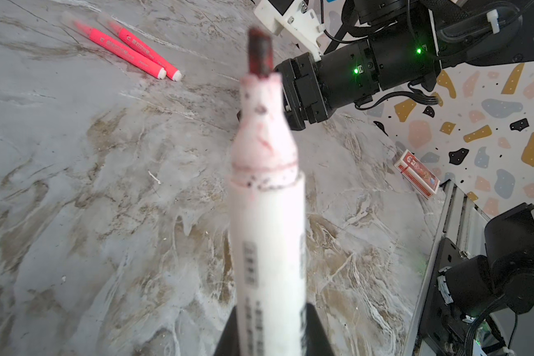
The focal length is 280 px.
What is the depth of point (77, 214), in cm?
23.4
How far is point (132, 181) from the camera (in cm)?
27.4
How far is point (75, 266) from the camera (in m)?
0.212
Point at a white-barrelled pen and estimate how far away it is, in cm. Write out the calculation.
Position in the image: (265, 180)
Endpoints: (229, 213), (304, 211)
Span in the image = √((304 − 229)² + (213 − 211)²) = 75 px
Physical span ≈ 1.4 cm
Distance = focal length × physical span ÷ span in the image = 280 × 1.4 ÷ 75 = 5.2 cm
